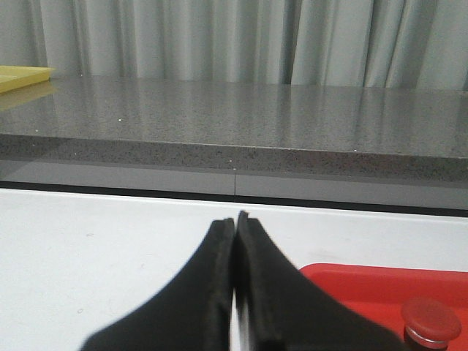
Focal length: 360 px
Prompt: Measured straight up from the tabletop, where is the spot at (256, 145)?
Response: Its height is 0.097 metres.

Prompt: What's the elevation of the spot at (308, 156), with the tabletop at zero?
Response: Its height is 0.087 metres.

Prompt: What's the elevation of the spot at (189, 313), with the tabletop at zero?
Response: It's 0.222 metres up.

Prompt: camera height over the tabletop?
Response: It's 0.272 metres up.

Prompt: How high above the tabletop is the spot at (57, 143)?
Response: It's 0.084 metres up.

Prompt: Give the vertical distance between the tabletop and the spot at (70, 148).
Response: It's 0.076 metres up.

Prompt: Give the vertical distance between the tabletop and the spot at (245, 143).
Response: It's 0.096 metres up.

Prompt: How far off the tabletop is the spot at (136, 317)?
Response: It's 0.221 metres up.

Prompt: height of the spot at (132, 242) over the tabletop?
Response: It's 0.000 metres up.

